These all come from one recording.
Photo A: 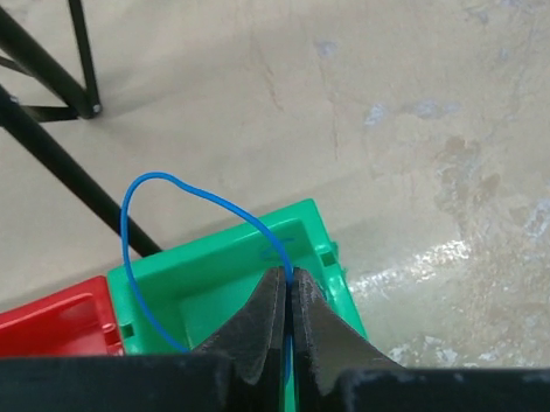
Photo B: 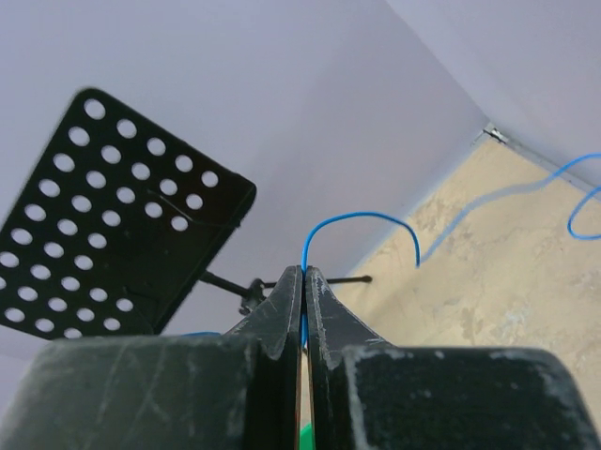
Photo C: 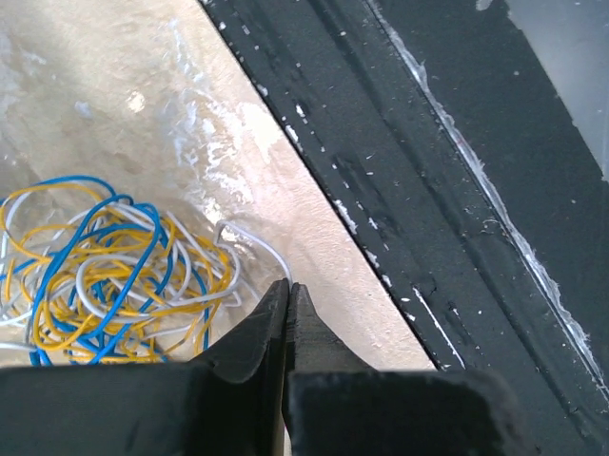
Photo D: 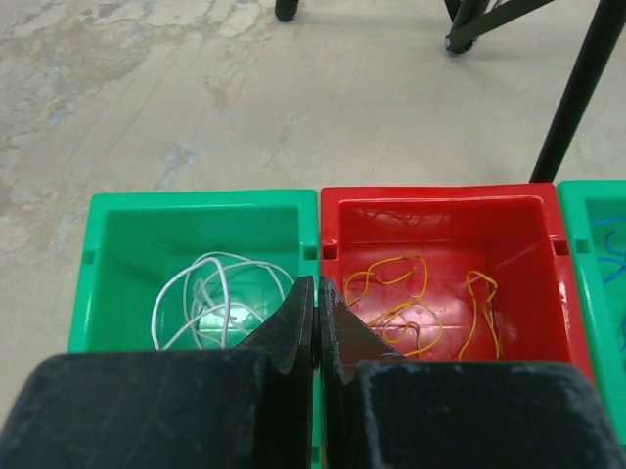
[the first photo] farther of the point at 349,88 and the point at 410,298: point at 349,88
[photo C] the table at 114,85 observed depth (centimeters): 17
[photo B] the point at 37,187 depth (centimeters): 50
